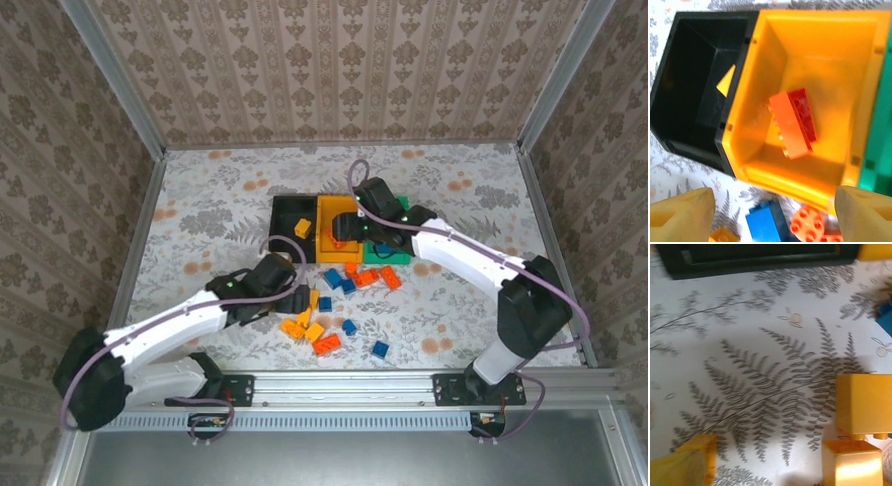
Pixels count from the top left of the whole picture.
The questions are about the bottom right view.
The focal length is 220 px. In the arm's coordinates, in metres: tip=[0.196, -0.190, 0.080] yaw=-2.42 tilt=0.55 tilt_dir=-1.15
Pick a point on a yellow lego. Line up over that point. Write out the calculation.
Yellow lego: pixel (853, 475)
Going straight down, the gripper lands at: (783, 431)
Error right in the image ~ 0.040 m
Error up in the image ~ -0.023 m
Image right, in the arm's axes = (cos(yaw), sin(yaw)) = (cos(-2.42), sin(-2.42)) = (-0.751, -0.661)
Image up, in the arm's axes = (-sin(yaw), cos(yaw)) = (0.661, -0.751)
Move = error right * image right + error up * image up = 0.040 * (-0.751, -0.661) + (-0.023) * (0.661, -0.751) = (-0.045, -0.009) m
Target = tip + move = (0.196, -0.190) + (-0.045, -0.009) = (0.151, -0.199) m
Distance to move = sqrt((-0.045)**2 + (-0.009)**2) = 0.046 m
Lined up already (within 0.02 m)? 0.046 >= 0.02, so no
